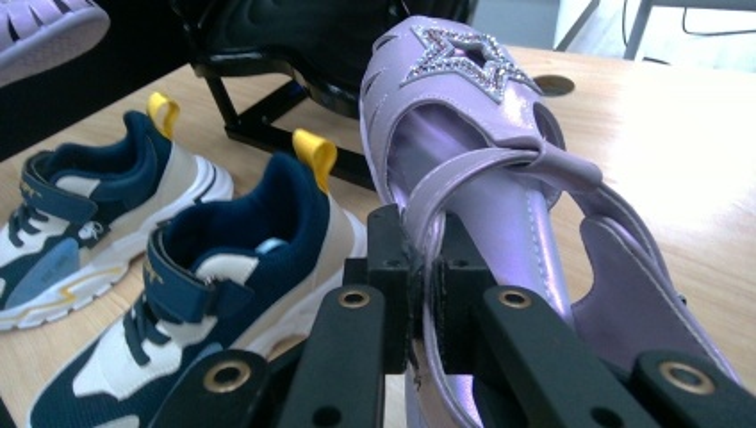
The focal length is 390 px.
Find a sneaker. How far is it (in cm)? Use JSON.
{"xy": [100, 191], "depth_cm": 27.9}
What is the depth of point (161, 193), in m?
0.31
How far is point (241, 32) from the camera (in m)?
0.37
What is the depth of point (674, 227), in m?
0.27
